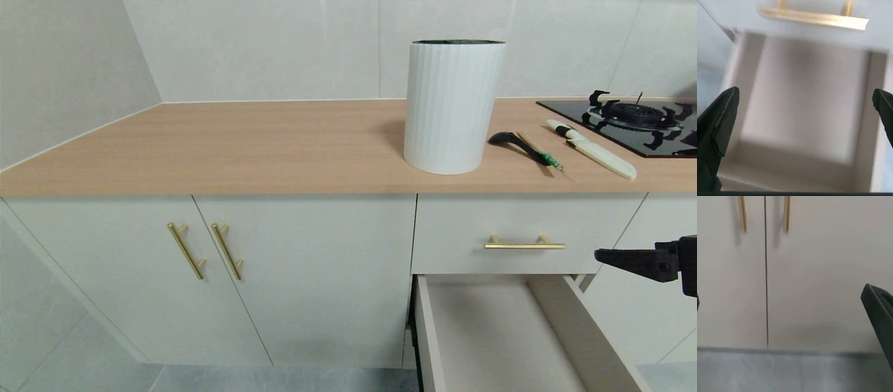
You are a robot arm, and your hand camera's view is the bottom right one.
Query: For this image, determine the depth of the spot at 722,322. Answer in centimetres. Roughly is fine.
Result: Approximately 61 cm
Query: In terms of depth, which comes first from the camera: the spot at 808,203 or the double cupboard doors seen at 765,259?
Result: The spot at 808,203
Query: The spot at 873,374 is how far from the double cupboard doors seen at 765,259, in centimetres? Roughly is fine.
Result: Approximately 59 cm
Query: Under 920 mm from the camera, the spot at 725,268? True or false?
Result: True
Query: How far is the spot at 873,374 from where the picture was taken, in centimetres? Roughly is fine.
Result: Approximately 81 cm
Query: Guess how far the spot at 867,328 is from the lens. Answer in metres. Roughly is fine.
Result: Approximately 0.67 m
